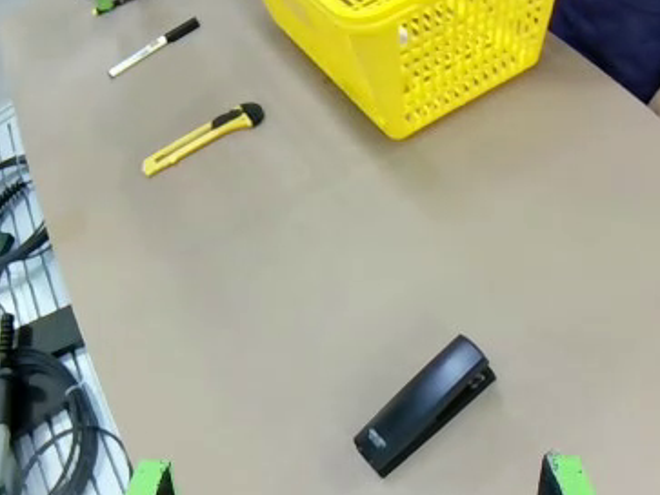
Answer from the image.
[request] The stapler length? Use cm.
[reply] 11.5 cm
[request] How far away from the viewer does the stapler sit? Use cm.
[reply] 45.9 cm
